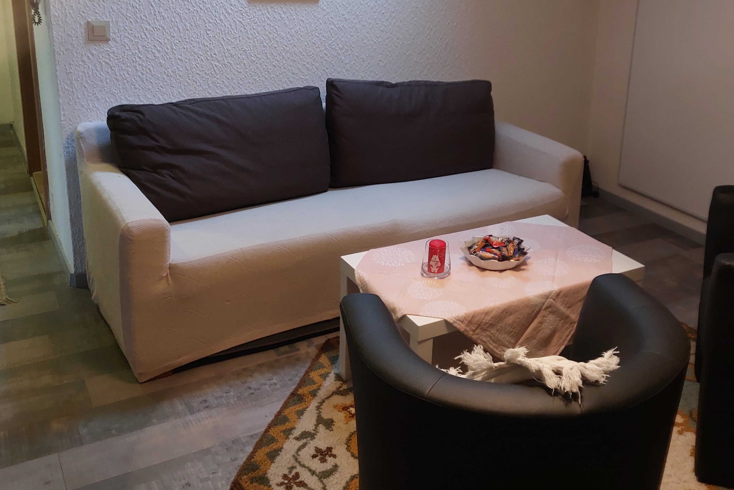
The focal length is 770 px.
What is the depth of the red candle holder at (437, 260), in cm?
253.2
